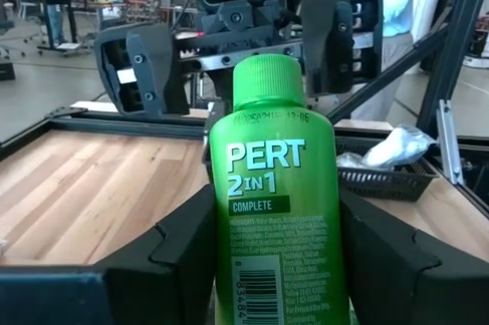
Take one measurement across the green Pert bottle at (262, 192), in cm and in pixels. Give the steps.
True size ~ 3.5 cm
Edge pixels: (215, 194), (338, 189)
Size in pixels = sqrt((338 - 215)**2 + (194 - 189)**2) = 123 px
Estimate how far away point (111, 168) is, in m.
0.511
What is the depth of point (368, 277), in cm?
7.9
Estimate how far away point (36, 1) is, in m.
4.660
